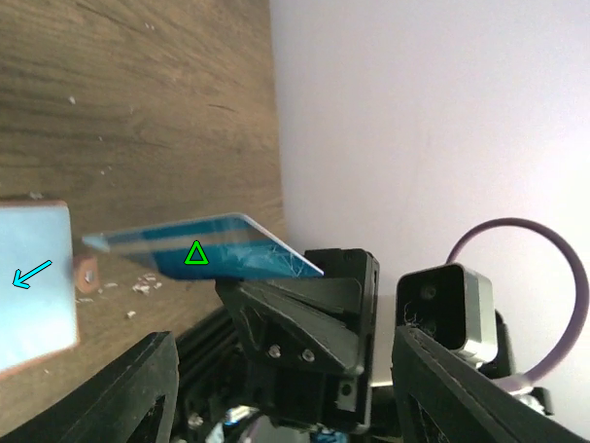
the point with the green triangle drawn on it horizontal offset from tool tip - 3.6 cm left.
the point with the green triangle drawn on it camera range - 15.3 cm.
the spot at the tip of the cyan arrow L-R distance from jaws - 16.0 cm left.
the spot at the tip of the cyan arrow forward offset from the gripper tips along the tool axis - 11.4 cm.
